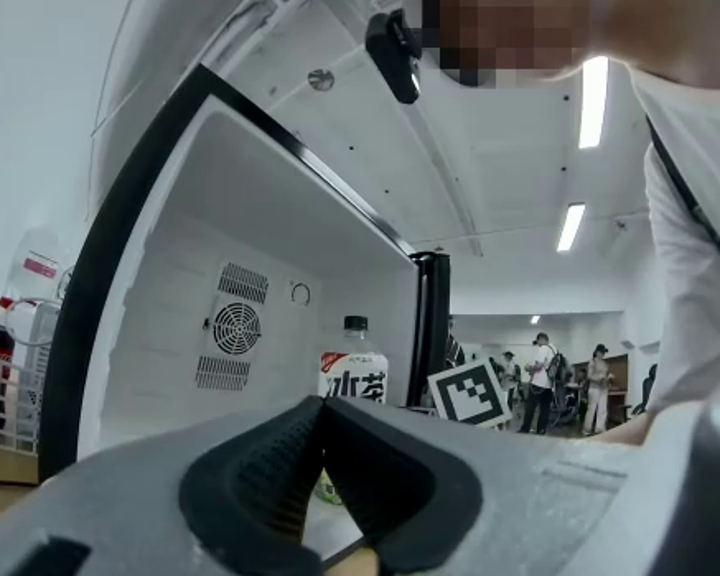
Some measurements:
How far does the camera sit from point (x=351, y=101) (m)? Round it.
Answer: Roughly 2.32 metres
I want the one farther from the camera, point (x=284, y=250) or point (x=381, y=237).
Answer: Point (x=284, y=250)
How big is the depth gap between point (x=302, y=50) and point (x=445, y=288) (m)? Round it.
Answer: Roughly 1.32 metres
